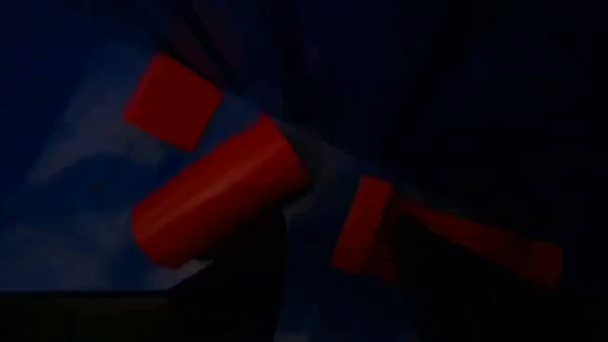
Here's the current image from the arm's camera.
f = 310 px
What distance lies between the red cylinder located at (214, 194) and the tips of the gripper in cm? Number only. 4.5
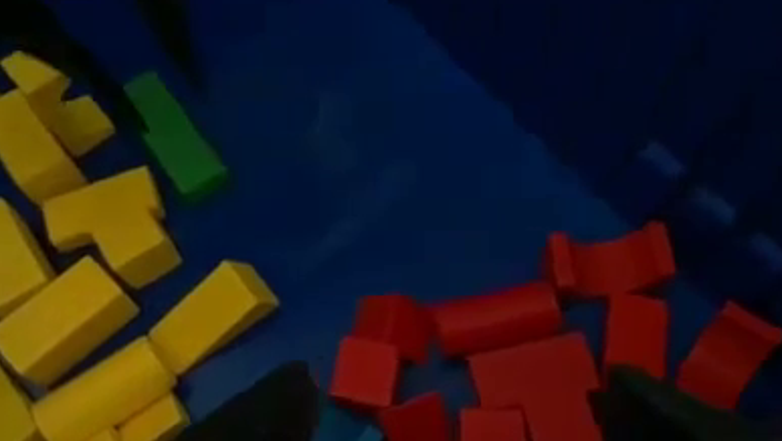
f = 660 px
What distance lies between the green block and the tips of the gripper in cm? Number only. 31.9
